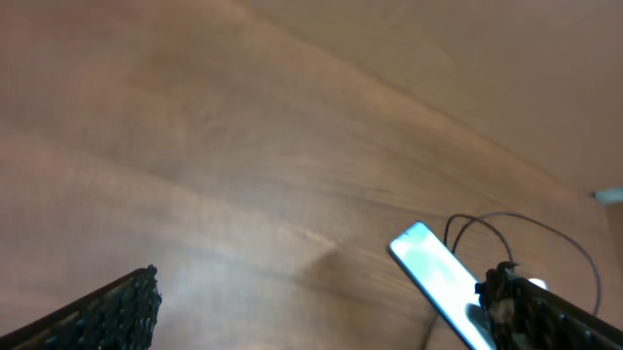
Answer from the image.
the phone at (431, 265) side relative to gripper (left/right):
right
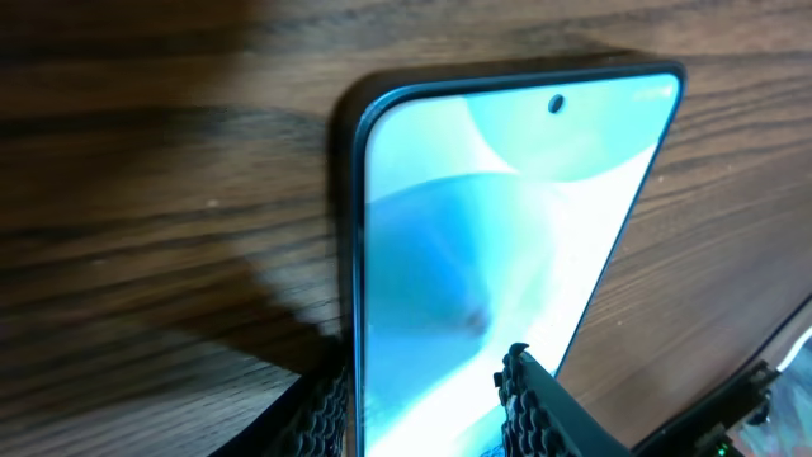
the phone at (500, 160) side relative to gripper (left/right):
right
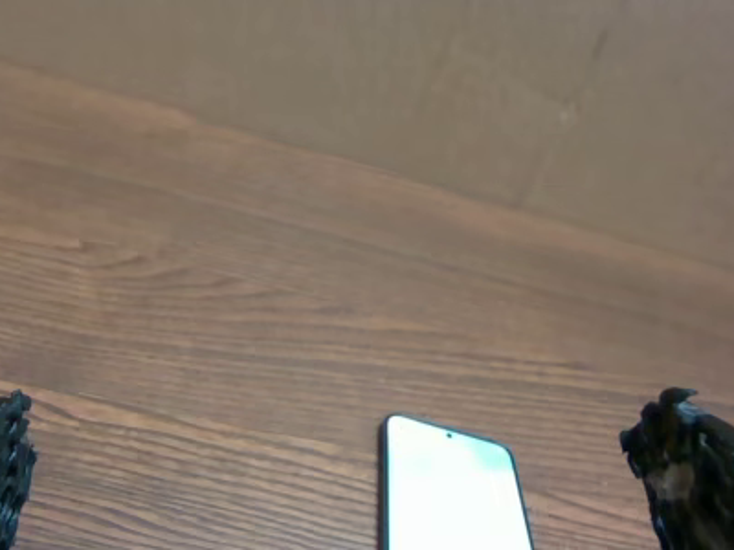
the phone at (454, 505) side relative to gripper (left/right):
right
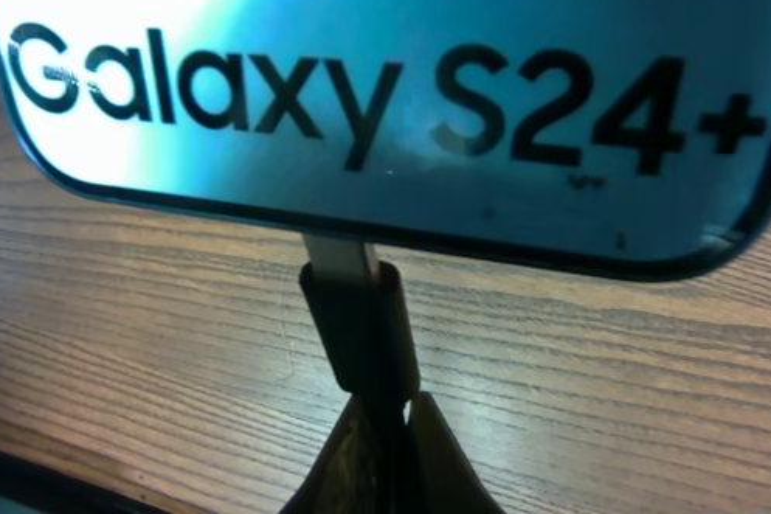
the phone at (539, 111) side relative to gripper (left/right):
right
